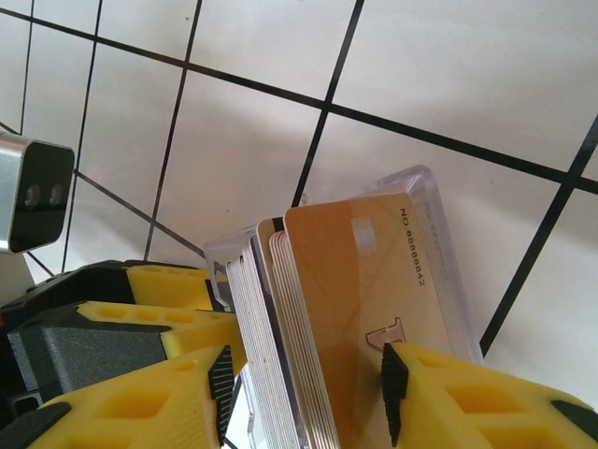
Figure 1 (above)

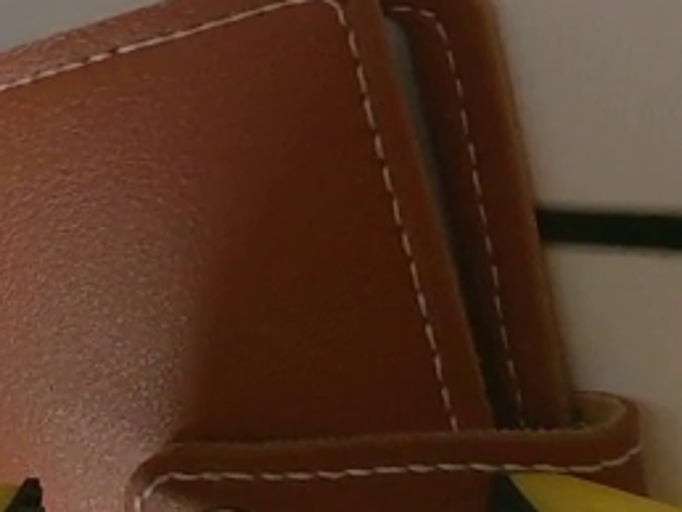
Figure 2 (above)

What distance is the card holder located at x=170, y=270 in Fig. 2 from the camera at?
9.8 centimeters

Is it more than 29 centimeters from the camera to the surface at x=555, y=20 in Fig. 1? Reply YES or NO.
NO

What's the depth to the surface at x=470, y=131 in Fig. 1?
13.8 centimeters

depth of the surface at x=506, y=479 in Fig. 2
9.2 centimeters

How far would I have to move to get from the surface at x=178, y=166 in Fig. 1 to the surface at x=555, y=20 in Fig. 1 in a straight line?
19.2 centimeters

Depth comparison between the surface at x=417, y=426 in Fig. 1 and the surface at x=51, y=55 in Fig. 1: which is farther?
the surface at x=51, y=55 in Fig. 1

